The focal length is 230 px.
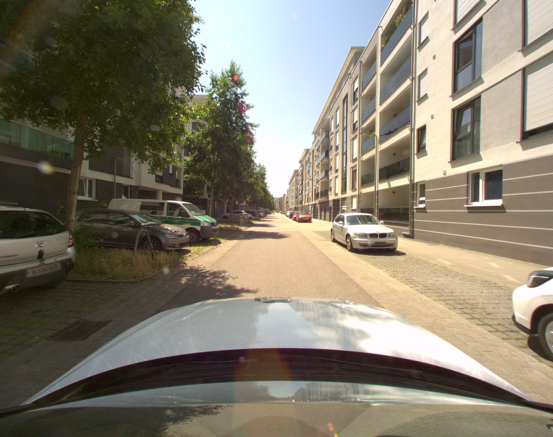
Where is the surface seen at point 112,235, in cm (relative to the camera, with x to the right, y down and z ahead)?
(-542, 55, 740)

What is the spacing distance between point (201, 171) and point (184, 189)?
11665 millimetres

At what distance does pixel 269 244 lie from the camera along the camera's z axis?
1037cm

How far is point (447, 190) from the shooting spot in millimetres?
10204

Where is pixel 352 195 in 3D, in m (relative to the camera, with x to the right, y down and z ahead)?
(7.58, -2.23, 22.87)

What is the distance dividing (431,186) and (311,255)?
7.76m

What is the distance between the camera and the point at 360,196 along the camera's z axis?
67.2 ft

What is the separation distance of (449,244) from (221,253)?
9.58 m

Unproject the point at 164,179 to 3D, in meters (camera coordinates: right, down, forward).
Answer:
(-10.02, -3.42, 19.98)

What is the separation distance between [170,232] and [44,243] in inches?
165

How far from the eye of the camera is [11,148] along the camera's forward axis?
8245 millimetres

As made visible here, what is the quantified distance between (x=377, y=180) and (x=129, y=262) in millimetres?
16509

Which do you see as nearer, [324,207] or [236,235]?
[236,235]

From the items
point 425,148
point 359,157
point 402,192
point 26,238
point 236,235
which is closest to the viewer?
point 26,238

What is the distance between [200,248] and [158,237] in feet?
6.78

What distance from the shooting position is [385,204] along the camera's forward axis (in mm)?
16955

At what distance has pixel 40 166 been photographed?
9.75 meters

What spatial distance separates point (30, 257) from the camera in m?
3.40

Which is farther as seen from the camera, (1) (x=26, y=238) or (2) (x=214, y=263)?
(2) (x=214, y=263)

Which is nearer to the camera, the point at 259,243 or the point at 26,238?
the point at 26,238

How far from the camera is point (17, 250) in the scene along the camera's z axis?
3.25 m

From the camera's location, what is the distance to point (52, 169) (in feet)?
33.9

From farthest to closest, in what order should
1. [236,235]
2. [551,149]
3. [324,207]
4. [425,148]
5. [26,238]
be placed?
[324,207]
[236,235]
[425,148]
[551,149]
[26,238]
